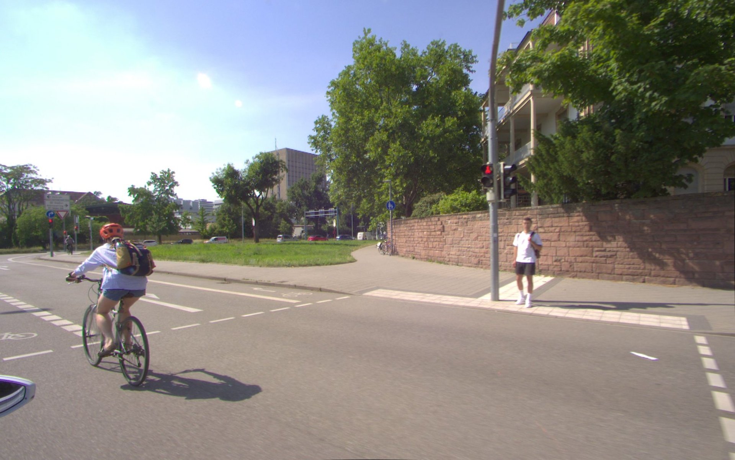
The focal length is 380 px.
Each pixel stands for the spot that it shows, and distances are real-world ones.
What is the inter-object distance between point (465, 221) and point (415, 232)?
449 cm

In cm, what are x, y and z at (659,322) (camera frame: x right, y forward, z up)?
(529, 682, -148)

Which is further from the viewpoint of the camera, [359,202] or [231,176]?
[231,176]

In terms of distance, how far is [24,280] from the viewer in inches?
571

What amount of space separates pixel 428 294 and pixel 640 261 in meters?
6.22

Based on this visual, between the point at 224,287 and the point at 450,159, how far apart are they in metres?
22.3

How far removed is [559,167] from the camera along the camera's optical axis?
11065 millimetres

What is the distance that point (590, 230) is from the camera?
1166 cm

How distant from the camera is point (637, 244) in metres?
10.8

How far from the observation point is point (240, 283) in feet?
44.8

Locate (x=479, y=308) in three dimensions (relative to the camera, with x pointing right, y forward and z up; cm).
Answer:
(249, 842, -152)

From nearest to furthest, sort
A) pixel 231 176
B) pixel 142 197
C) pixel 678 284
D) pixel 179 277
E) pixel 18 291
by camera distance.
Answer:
pixel 678 284
pixel 18 291
pixel 179 277
pixel 231 176
pixel 142 197

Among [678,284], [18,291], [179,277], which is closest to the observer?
[678,284]

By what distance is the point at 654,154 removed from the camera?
377 inches

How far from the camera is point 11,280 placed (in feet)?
47.0

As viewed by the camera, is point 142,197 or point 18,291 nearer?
point 18,291

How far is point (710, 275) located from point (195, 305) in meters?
12.8

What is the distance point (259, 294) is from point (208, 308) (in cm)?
232

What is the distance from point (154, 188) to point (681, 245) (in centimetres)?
8790

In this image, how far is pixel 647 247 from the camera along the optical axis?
34.6 ft

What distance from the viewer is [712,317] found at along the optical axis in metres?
6.98

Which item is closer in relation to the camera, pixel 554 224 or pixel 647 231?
pixel 647 231

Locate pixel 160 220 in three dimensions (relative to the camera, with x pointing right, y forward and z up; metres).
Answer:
(-40.19, 72.82, 2.99)
